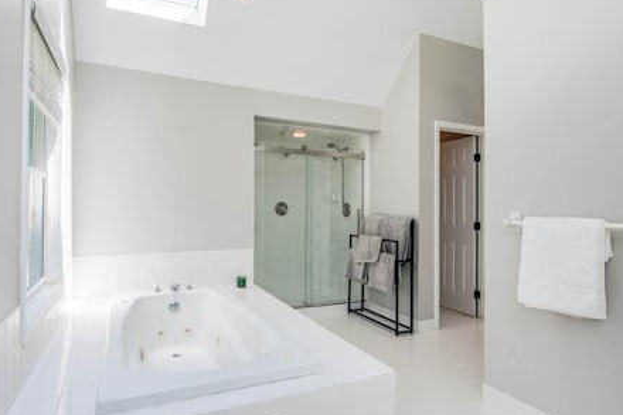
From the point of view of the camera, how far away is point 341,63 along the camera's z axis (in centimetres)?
338

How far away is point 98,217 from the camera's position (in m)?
2.72

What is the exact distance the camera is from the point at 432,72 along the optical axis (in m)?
3.53

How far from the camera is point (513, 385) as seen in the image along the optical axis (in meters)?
2.18

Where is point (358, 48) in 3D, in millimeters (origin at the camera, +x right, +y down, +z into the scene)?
(411, -1397, 3334)

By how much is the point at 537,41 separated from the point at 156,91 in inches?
100

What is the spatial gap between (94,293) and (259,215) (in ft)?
5.18

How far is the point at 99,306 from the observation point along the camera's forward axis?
2543 mm

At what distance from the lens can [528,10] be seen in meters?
2.09

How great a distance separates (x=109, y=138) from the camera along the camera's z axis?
2746 millimetres

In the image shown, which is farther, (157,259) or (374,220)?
(374,220)

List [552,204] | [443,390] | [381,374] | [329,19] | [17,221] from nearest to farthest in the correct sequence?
[17,221] → [381,374] → [552,204] → [443,390] → [329,19]

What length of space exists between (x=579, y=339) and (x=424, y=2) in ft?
8.88

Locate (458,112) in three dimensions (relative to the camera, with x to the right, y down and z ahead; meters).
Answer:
(1.41, -0.92, 3.70)

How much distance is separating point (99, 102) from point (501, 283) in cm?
297

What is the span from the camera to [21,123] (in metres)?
1.21

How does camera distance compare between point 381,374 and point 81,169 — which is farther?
point 81,169

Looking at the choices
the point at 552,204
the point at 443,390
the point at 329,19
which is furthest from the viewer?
the point at 329,19

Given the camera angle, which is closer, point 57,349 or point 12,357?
point 12,357

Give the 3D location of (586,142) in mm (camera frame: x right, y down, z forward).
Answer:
(1308, -312, 1852)

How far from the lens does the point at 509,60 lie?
220cm

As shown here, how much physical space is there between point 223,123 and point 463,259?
116 inches

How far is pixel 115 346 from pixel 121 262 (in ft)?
3.75
